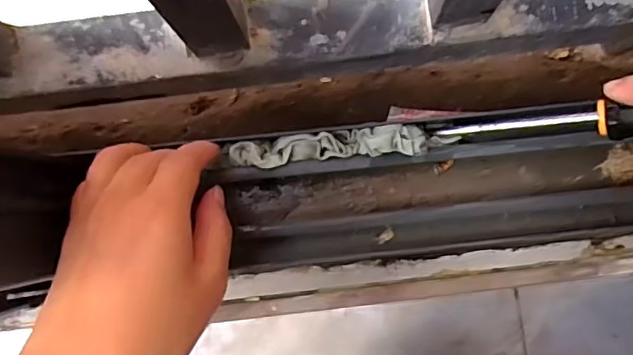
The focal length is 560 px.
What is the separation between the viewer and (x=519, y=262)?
0.364 metres

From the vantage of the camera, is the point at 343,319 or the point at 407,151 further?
the point at 343,319

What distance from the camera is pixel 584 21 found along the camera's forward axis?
0.288 meters

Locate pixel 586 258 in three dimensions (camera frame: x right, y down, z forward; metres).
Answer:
(0.178, 0.053, 0.363)

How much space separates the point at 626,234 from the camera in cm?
36.3

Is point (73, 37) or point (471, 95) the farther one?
point (471, 95)

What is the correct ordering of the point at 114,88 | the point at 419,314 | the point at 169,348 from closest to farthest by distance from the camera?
the point at 169,348, the point at 114,88, the point at 419,314

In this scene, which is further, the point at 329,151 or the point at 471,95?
the point at 471,95

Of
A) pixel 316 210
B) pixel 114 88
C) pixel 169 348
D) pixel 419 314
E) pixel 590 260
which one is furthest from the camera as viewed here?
pixel 419 314

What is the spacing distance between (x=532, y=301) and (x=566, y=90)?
0.221 m

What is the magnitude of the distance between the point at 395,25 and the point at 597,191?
152mm

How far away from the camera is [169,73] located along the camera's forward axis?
0.295 m

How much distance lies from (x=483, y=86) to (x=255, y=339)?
0.964 feet

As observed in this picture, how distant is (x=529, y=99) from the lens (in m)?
0.348

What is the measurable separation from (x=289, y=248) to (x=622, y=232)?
0.724 ft

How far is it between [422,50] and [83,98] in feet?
0.602

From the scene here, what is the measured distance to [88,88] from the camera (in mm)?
297

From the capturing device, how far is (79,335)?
0.738 ft

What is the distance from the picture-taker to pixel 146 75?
29.7 centimetres

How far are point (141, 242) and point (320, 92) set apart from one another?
0.162 meters

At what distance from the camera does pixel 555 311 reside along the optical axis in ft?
1.611

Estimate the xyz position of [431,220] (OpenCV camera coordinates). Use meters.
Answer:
(0.067, 0.025, 0.324)

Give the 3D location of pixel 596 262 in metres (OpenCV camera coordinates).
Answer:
(0.184, 0.056, 0.362)
